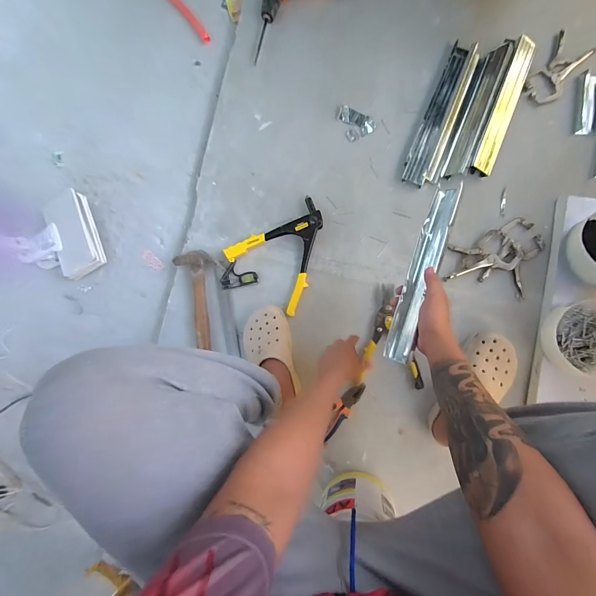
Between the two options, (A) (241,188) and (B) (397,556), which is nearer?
(B) (397,556)

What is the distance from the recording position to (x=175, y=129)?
920mm

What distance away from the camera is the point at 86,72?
3.131 ft

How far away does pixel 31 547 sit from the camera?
874 mm

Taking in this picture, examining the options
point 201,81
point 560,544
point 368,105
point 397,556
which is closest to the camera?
point 560,544

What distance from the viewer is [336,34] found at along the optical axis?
0.845 m

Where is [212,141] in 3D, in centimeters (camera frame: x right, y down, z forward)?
(-21.6, -40.2, 85.7)

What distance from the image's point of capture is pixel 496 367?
1.970ft

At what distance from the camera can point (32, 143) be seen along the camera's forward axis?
95.6cm

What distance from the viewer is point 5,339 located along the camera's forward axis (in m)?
0.897

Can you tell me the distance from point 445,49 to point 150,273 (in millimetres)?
916

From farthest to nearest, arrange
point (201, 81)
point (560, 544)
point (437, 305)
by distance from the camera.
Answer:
point (201, 81), point (437, 305), point (560, 544)

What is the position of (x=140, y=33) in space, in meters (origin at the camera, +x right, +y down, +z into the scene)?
(-0.439, -0.744, 0.970)

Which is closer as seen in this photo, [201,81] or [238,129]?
[238,129]

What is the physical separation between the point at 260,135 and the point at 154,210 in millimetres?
352

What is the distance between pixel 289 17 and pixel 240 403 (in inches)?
37.71

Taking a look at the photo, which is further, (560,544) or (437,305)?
(437,305)

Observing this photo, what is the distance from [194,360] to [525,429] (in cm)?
40.6

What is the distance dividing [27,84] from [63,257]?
523mm

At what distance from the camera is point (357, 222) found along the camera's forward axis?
0.753 metres

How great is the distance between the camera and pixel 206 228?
0.821 m

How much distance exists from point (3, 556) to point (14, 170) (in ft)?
3.405

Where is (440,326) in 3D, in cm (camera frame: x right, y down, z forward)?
(21.0, 4.2, 44.2)
